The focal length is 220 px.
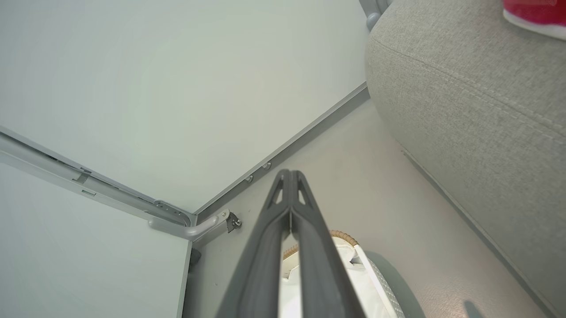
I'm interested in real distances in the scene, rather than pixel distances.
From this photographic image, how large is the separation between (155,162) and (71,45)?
40.2 cm

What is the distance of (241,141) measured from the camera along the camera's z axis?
77.2 centimetres

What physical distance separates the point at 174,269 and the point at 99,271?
228 millimetres

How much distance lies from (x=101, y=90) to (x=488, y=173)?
2.645ft

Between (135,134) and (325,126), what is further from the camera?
(325,126)

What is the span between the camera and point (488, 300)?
1.013ft

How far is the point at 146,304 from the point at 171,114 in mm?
564

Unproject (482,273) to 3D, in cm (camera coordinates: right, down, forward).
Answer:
(32.0, 18.9, 33.1)

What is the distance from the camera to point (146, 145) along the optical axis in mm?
712

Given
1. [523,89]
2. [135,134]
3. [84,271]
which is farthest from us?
[135,134]

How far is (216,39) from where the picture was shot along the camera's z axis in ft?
1.835

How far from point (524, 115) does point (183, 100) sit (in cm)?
69.8

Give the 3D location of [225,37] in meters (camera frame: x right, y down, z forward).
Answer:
(-0.153, -0.311, 0.561)

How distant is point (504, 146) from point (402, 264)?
13.25 inches

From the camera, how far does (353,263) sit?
400 millimetres

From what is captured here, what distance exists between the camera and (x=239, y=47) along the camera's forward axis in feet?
1.909

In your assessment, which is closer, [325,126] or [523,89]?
[523,89]

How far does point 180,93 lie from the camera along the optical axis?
628mm

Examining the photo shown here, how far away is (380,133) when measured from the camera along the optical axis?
2.085ft

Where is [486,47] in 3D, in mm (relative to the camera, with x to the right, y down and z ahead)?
(186, -100, 190)

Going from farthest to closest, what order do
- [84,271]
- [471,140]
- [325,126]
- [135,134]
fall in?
1. [325,126]
2. [135,134]
3. [84,271]
4. [471,140]

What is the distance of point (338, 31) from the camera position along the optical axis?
1.978 feet

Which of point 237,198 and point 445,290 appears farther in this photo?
point 237,198
